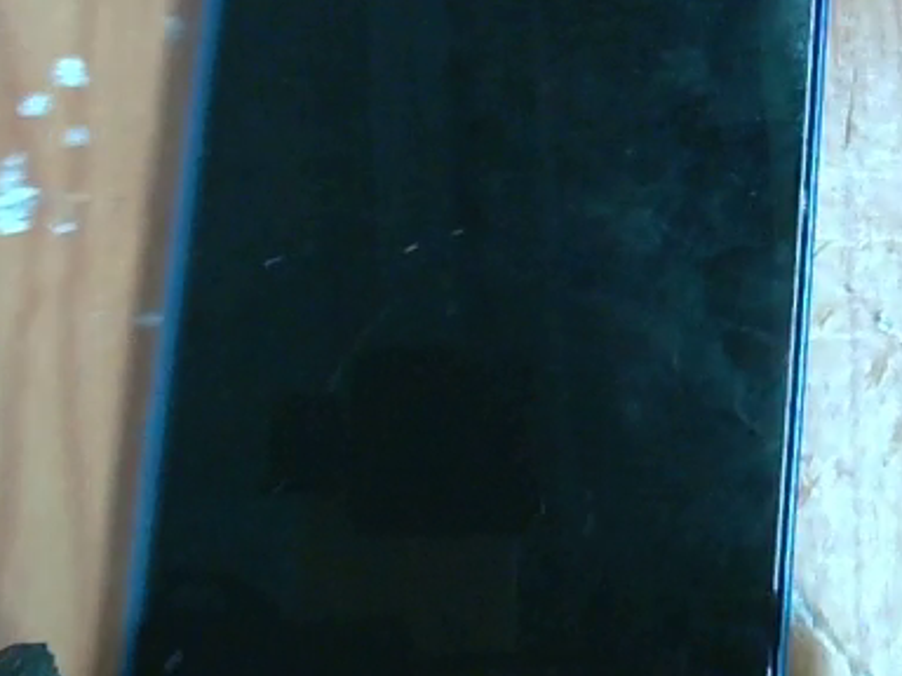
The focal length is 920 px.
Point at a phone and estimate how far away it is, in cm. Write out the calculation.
Position in the image: (459, 620)
Edge pixels: (160, 361), (798, 419)
Size in pixels = √((798 - 160)² + (419 - 361)²) = 641 px
Physical size ≈ 7.1 cm
Distance = focal length · physical size / size in pixels = 920 · 7.1 / 641 = 10.2 cm
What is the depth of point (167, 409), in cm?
9.7
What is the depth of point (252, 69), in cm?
10.2
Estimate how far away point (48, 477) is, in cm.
10.2
